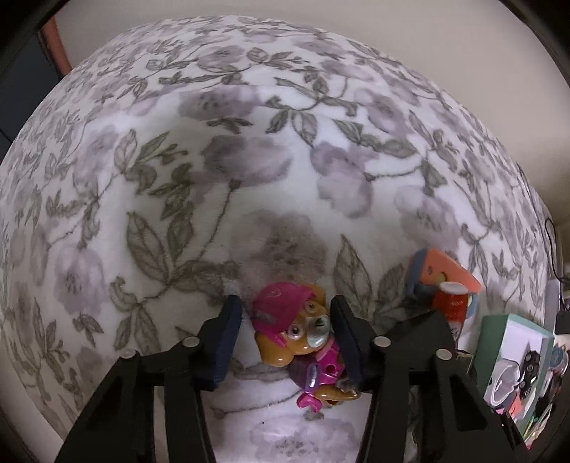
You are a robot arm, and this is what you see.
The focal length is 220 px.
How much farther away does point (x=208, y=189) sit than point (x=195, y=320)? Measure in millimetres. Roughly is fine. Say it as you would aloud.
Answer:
twenty-one millimetres
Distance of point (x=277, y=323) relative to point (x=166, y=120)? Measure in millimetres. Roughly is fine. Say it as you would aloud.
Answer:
one hundred eighty-three millimetres
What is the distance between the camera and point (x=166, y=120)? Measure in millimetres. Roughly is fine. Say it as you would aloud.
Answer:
one hundred forty-eight millimetres
